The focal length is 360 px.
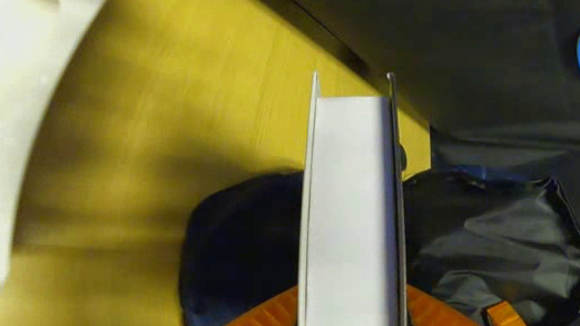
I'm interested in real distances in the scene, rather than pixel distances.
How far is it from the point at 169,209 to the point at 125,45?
0.559 ft

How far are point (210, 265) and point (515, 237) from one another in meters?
0.274

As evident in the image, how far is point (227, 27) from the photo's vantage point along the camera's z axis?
374 millimetres

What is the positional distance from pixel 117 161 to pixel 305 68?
289 millimetres

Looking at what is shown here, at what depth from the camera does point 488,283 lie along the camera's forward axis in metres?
0.271

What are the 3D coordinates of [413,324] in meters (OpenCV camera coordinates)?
(0.039, 0.065, 0.107)

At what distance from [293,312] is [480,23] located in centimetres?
38.2

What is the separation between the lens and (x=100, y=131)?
26.7 centimetres

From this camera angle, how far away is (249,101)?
1.293ft

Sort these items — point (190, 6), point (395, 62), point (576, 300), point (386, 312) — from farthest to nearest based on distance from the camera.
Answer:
1. point (395, 62)
2. point (190, 6)
3. point (576, 300)
4. point (386, 312)

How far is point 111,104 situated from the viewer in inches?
10.82

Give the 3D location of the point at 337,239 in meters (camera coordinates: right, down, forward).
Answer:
(0.016, 0.031, 0.121)

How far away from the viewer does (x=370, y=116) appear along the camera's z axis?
140 millimetres

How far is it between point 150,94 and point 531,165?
0.802 m

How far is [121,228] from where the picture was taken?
27.4cm

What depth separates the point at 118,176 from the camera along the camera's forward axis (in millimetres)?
278

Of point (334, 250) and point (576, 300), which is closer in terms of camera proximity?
point (334, 250)

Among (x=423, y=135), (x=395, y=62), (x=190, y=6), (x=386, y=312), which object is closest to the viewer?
(x=386, y=312)

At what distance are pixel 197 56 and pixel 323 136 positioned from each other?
25.9cm

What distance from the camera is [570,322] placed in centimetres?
22.1

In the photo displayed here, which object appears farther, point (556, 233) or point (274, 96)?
point (274, 96)

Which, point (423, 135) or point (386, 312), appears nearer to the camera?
point (386, 312)

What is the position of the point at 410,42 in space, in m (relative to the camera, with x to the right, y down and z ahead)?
(0.147, -0.172, 0.405)
